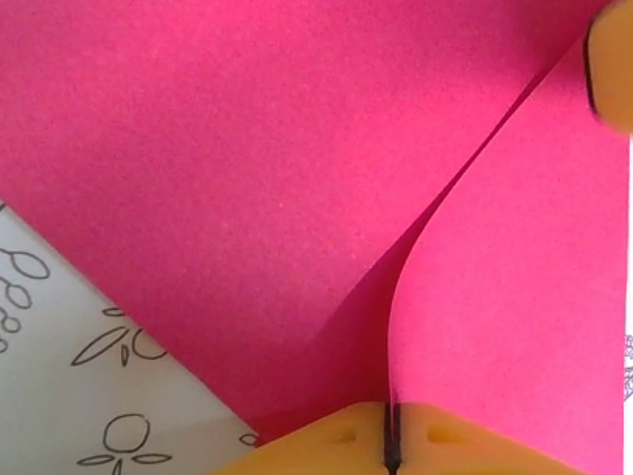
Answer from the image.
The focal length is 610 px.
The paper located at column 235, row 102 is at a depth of 84mm.
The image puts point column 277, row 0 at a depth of 84mm.
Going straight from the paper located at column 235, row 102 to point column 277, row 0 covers 15mm.
